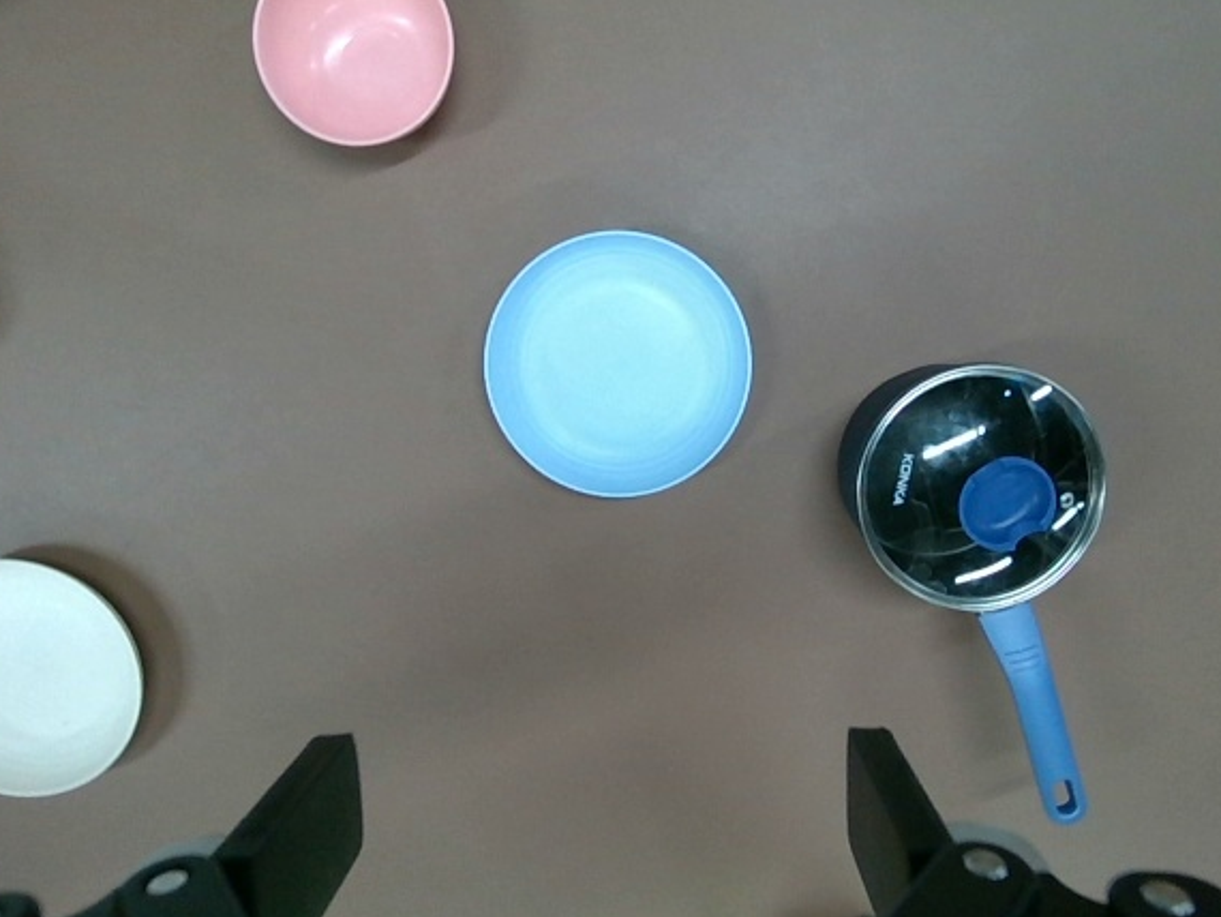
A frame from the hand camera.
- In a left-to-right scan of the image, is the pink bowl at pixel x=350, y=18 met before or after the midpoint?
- before
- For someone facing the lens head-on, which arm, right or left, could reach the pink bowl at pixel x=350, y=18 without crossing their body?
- right
